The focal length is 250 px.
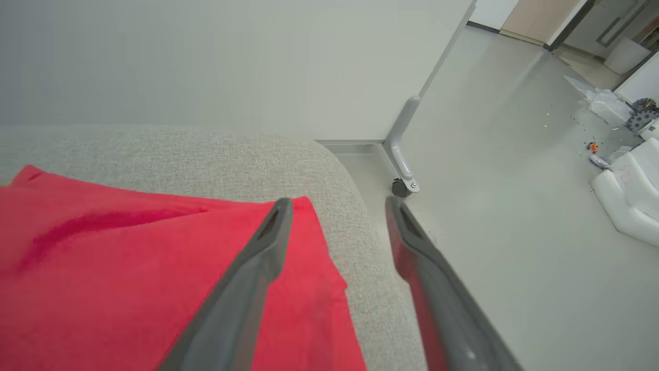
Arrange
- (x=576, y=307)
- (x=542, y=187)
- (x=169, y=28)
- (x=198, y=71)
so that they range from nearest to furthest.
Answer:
(x=169, y=28) → (x=198, y=71) → (x=576, y=307) → (x=542, y=187)

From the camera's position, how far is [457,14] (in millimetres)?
543

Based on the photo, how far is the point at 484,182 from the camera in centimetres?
95.8

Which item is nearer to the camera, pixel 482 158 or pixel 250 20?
pixel 250 20

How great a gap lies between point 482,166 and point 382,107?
58.1 cm

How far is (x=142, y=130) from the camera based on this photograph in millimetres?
238

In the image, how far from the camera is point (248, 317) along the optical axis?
2.66 inches

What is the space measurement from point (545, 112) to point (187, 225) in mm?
2084

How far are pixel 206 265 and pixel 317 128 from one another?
601 millimetres

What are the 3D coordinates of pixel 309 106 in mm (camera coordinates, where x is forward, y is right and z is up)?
(640, -48, 194)

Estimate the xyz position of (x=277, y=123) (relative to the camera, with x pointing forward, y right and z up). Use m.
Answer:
(0.654, -0.130, 0.156)

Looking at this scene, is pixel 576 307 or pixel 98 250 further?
pixel 576 307

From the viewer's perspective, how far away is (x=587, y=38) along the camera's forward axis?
2923 mm

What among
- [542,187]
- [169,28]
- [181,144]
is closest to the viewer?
[181,144]

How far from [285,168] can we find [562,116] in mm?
2103

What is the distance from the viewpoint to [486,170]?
1015 mm

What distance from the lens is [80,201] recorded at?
14.5cm

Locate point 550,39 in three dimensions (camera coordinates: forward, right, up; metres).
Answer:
(2.832, 2.575, 1.686)

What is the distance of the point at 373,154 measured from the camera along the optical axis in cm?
86.0

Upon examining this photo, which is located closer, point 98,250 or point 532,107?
point 98,250

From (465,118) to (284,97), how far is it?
3.208 feet

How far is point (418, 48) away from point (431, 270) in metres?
0.643

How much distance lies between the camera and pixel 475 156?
1049 mm
